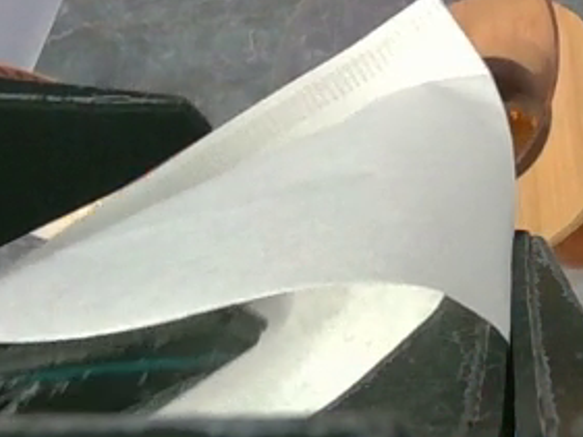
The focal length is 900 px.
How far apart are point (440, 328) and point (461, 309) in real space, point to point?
0.007 m

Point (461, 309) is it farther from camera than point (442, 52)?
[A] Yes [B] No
[B]

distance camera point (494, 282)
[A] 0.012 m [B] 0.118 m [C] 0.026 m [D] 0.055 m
[B]

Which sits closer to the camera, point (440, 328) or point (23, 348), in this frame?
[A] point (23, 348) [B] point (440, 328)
[B]

